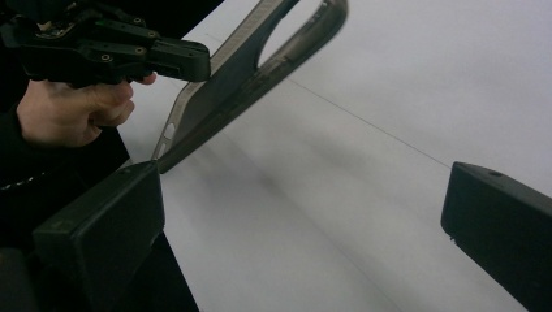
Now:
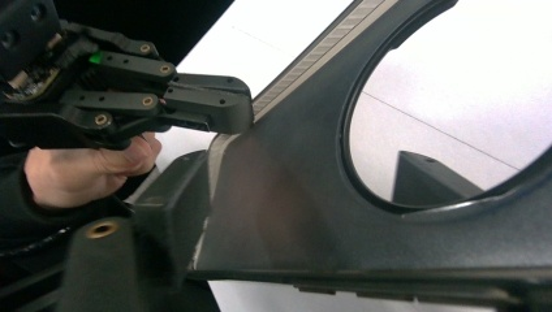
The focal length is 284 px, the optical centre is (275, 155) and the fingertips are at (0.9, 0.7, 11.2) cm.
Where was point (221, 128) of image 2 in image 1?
[188, 76]
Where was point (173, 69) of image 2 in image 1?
[157, 35]
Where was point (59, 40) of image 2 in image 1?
[74, 6]
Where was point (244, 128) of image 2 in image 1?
[203, 78]
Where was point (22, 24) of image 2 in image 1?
out of view
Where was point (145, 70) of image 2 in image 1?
[137, 33]
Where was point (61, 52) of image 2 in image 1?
[77, 14]
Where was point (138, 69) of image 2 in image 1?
[132, 32]
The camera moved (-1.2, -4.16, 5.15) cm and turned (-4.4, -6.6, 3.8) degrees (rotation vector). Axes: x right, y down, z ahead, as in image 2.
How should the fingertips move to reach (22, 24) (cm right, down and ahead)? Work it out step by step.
In image 1: out of view, so can't triangulate
Depth by eye ≈ 12.5 cm
Right of the camera = (x − centre x) × depth / focal length = (22 − 275) × 12.5 / 284 = -11.1 cm
Down from the camera = (y − centre y) × depth / focal length = (24 − 155) × 12.5 / 284 = -5.8 cm
From the fingertips = (right, down, depth) − fingertips = (-11.1, -5.8, 12.5) − (0.9, 0.7, 11.2) = (-12.0, -6.5, 1.3) cm
Is that point where the fingertips would close? no
